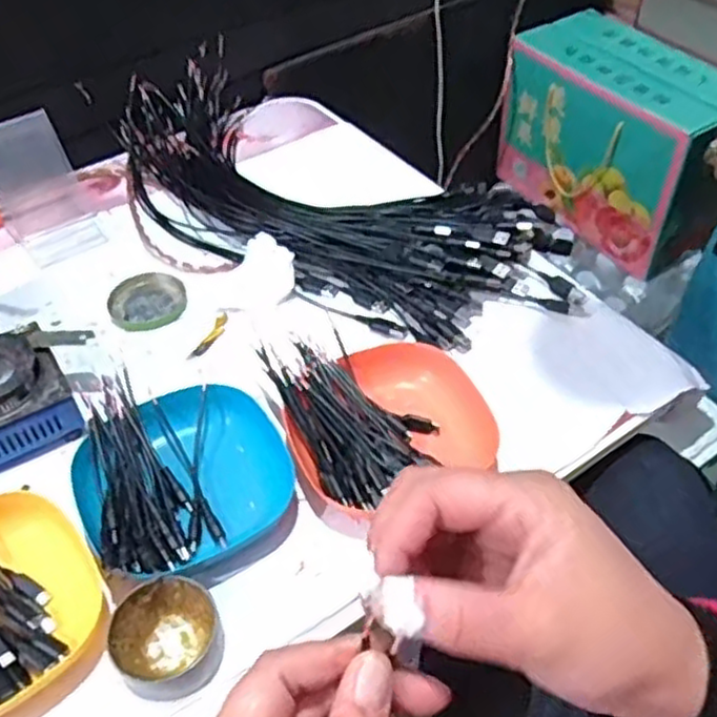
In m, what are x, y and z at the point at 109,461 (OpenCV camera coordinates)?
(-0.171, 0.070, 0.526)

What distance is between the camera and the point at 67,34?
0.759m

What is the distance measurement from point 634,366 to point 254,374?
300mm

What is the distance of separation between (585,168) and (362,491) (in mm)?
756

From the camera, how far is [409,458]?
52.5 cm

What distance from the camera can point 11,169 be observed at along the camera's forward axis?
732mm

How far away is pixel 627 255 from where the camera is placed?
109.6 cm

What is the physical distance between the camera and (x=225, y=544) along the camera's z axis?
50.4 cm

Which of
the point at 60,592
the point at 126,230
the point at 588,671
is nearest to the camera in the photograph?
the point at 588,671

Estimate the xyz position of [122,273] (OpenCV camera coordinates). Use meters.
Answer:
(-0.218, -0.078, 0.708)

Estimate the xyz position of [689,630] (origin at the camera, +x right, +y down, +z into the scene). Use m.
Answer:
(0.118, 0.097, 0.273)

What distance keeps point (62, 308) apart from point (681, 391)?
1.709 feet

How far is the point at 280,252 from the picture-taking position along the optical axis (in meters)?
0.679

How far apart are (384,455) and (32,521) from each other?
238mm

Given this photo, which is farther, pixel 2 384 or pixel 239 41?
pixel 239 41

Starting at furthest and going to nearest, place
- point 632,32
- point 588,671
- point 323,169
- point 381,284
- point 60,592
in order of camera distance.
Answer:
point 632,32
point 323,169
point 381,284
point 60,592
point 588,671

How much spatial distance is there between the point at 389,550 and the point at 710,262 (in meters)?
0.701

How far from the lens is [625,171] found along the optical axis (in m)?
1.027

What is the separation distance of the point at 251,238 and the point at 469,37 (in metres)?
0.524

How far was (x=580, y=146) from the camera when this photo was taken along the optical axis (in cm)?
107.7

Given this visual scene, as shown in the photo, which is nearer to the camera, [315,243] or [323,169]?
[315,243]

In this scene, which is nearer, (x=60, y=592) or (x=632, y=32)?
(x=60, y=592)

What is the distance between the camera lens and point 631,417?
57.2cm
